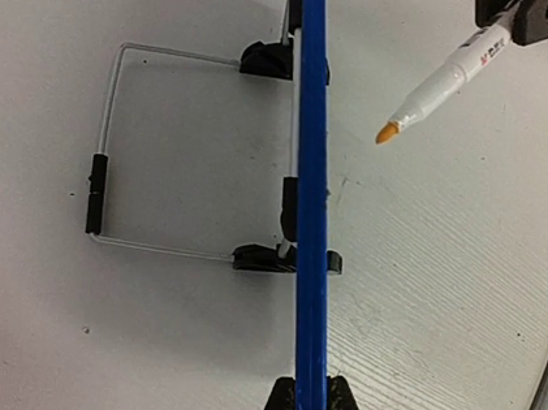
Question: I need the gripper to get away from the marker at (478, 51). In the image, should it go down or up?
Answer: down

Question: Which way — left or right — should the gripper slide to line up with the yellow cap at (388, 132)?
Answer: right

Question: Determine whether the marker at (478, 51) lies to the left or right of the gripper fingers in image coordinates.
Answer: right

